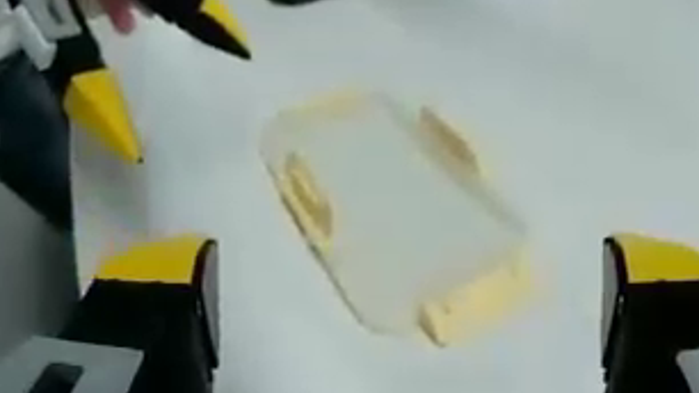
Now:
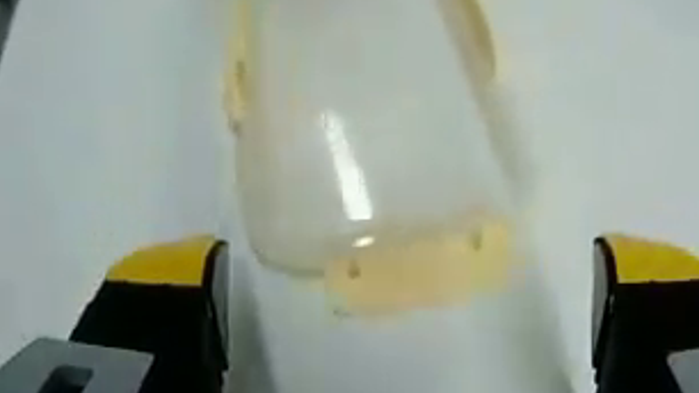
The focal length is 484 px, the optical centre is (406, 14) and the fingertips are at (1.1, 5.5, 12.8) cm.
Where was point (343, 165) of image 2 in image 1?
[404, 253]
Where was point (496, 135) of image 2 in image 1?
[496, 212]
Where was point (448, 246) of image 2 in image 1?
[495, 280]
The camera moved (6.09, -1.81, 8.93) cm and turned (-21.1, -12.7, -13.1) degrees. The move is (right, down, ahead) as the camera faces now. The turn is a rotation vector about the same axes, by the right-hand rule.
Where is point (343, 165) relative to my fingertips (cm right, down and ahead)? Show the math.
Same point in image 1: (404, 253)
Lens distortion: significant, but it mostly cancels in the depth
Corrected for the turn = (404, 253) rotated by (21.1, 12.7, 13.1) degrees = (477, 66)
Disparity in x = 477 - 343 = 134 px
Pixels from centre = 477 - 406 = 71 px
Depth = (focal length · move right - pixels from centre · move ahead) / disparity = (484 · 6.09 - 71 · 8.93) / 134 = (2947.56 - 634.03) / 134 = 2313.53 / 134 = 17.3 cm
Right of the camera ≈ -2.3 cm
Down from the camera ≈ 5.6 cm
Offset = (right, down, depth) - fingertips = (-2.3, 5.6, 17.3) - (1.1, 5.5, 12.8) = (-3.4, 0.1, 4.5) cm
Between the fingers? no
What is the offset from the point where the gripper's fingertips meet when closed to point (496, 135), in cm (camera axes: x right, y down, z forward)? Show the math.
Same point in image 1: (496, 212)
Lens distortion: too large to triangulate
Depth by eye ≈ 19.5 cm
Right of the camera ≈ 3.8 cm
Down from the camera ≈ 5.1 cm
Offset = (right, down, depth) - fingertips = (3.8, 5.1, 19.5) - (1.1, 5.5, 12.8) = (2.7, -0.4, 6.7) cm
Between the fingers? no
